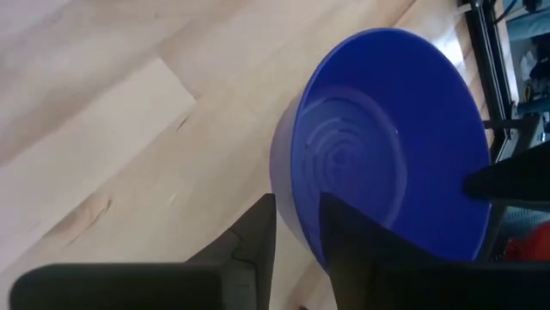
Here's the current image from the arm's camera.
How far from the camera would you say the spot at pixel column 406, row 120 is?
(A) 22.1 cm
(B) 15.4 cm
B
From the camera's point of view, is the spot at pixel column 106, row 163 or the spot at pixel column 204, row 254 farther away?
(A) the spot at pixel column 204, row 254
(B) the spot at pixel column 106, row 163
B
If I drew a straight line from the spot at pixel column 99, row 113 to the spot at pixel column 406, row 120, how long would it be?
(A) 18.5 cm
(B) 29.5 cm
A
